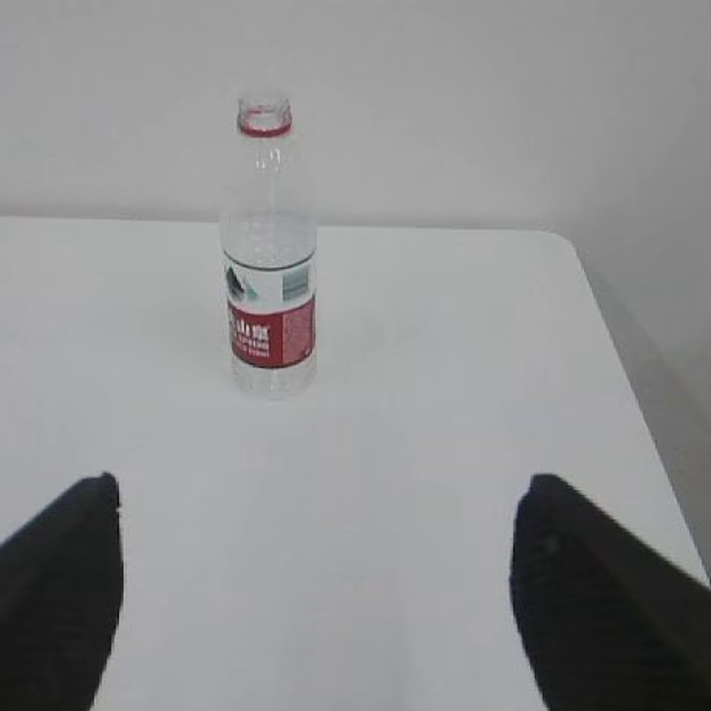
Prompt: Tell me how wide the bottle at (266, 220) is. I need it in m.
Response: 0.059

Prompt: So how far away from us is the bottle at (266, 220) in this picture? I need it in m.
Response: 0.454

